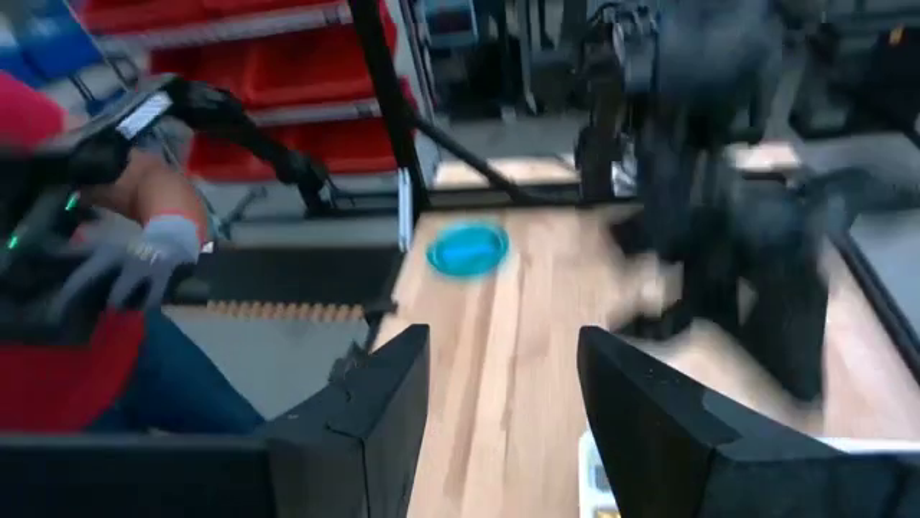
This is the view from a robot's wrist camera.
**Question:** Do you know how wide the blue bowl at [467, 248] is?
**Answer:** approx. 6.1 in

**Question:** Need depth of the blue bowl at [467, 248] from the camera.
**Answer:** approx. 35.1 in

